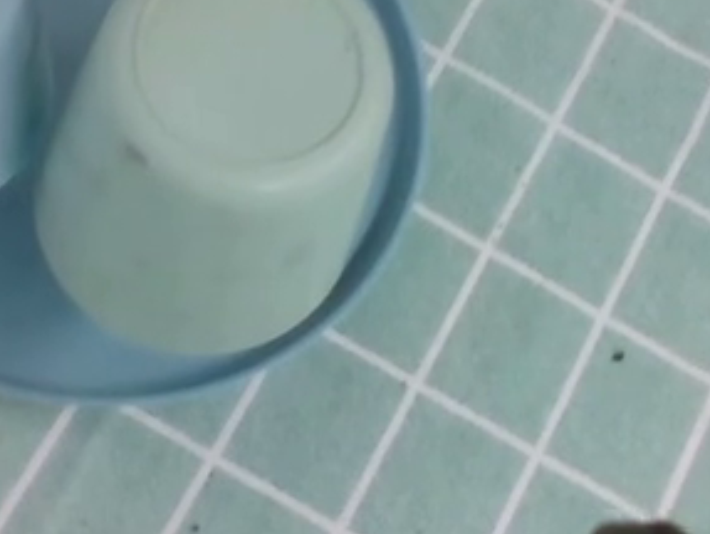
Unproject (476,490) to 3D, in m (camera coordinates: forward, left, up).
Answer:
(0.415, -0.033, -0.062)

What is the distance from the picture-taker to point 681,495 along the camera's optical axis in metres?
0.428

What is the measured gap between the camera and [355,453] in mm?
410

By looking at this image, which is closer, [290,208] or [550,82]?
[290,208]

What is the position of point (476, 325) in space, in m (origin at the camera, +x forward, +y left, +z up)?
(0.429, -0.035, -0.017)

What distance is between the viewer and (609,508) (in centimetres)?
42.3

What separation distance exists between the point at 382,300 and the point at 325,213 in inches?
5.08

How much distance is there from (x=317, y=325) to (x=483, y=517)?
0.070 m

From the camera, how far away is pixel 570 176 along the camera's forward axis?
449 mm

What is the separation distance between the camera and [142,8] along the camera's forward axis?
0.286m

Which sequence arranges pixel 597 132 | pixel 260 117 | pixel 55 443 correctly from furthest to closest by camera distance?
pixel 597 132, pixel 55 443, pixel 260 117

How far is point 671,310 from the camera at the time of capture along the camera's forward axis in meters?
0.444

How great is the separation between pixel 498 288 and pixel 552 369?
0.028m

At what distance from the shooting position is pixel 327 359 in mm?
417

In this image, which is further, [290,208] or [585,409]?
[585,409]

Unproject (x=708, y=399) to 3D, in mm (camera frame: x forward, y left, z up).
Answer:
(439, -103, -38)

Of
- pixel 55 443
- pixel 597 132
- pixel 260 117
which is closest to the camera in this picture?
pixel 260 117

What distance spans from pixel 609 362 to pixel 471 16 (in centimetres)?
11.3

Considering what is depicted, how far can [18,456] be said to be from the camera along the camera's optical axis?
1.284 ft

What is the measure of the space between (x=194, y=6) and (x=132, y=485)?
0.508 ft

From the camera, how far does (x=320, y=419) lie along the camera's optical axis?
411mm

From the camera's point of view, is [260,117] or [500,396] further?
[500,396]

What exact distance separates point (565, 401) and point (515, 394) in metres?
0.015
